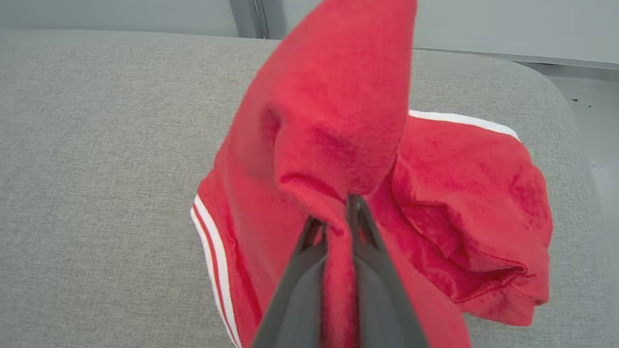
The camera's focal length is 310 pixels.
camera range to the spot at (x=451, y=205) ... 19.4cm.
the spot at (x=103, y=12)/the spot at (x=483, y=332) farther from lens ... The spot at (x=103, y=12).
the spot at (x=533, y=48) depth value ... 66.8cm.
camera-nearest of the spot at (x=93, y=281) and the spot at (x=447, y=38) ... The spot at (x=93, y=281).
distance between the spot at (x=533, y=48) and the spot at (x=103, y=12) ... 92.0cm.
the spot at (x=120, y=40) to the spot at (x=93, y=281) straight line ... 26.4cm.
the spot at (x=120, y=40) observed depth ... 35.5cm.
3D distance between the spot at (x=447, y=38) and the spot at (x=483, y=332) ... 62.7cm.
